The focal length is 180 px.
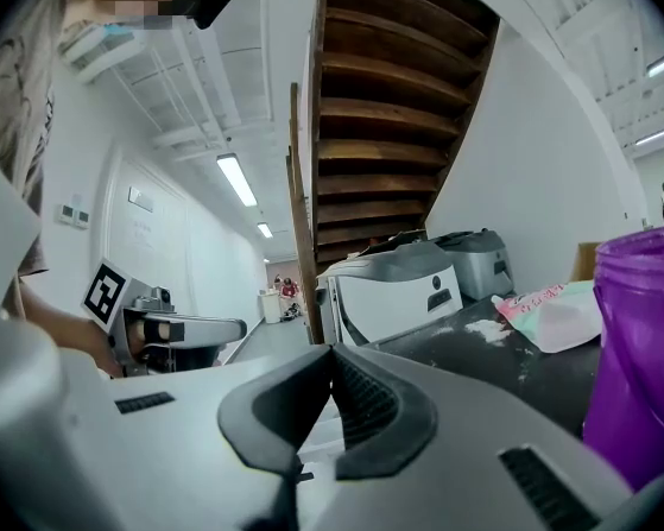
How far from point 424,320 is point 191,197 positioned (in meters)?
2.552

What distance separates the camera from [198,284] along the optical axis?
1.797 meters

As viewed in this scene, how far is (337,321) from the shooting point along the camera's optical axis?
2.643 feet

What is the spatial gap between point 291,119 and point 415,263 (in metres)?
1.433

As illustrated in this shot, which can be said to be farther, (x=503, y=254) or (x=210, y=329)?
(x=503, y=254)

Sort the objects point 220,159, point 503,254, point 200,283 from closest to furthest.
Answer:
point 503,254 < point 220,159 < point 200,283

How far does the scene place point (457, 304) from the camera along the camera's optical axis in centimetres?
66.3

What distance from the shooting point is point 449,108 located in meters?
0.916

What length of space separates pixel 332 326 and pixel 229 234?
9.639ft

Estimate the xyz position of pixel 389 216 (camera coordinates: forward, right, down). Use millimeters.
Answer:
(1655, 552, -471)

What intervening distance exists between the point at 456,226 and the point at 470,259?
610mm

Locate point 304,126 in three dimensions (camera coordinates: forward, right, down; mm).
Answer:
(1075, -200, -988)

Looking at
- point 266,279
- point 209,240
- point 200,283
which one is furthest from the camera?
point 266,279

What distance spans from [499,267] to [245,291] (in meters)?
3.803

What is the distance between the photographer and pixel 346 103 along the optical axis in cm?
85.5

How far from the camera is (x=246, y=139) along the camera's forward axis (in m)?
1.596

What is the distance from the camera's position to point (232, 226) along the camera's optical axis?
3138mm

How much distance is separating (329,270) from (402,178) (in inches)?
43.09

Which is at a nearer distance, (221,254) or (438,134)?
(438,134)

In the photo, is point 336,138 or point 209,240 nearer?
point 336,138

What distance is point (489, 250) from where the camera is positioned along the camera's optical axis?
2.806ft

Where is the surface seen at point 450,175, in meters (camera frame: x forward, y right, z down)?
(1.271, 1.023, -0.774)

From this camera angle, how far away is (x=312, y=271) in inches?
67.61
